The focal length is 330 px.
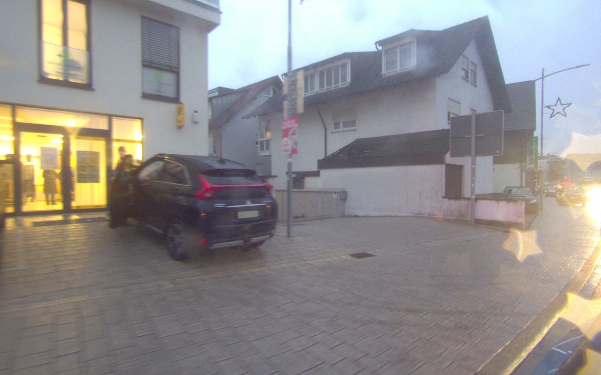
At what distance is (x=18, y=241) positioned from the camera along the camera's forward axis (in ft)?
18.4

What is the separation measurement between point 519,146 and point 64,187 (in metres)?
33.2

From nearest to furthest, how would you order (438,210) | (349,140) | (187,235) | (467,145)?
(187,235), (467,145), (438,210), (349,140)

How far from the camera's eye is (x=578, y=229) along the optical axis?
11573 mm

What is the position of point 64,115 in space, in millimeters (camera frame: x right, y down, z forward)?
(-6502, -1924, 9023)

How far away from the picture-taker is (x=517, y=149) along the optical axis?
29459 millimetres

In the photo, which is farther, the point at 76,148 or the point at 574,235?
the point at 574,235

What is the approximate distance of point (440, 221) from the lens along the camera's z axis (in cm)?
1195

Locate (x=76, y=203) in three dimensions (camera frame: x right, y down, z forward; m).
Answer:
(-6.30, 0.45, 9.20)

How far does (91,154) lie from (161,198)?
497 cm

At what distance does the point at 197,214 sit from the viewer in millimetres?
4922

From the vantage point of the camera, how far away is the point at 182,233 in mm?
5301

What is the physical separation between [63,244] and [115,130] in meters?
5.38

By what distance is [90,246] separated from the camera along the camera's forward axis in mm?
5540

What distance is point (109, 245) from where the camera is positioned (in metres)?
5.70

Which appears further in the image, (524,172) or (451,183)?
(524,172)

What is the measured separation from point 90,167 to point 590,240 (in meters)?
14.5

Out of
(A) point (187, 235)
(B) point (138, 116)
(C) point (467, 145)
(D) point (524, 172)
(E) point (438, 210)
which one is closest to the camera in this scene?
(A) point (187, 235)

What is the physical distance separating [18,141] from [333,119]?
52.7 feet

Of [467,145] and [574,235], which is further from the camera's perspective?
[467,145]

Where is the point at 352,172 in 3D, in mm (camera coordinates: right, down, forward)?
(2528, -727, 16001)

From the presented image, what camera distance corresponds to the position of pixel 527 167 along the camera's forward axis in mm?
28980

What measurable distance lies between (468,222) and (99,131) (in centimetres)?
1259
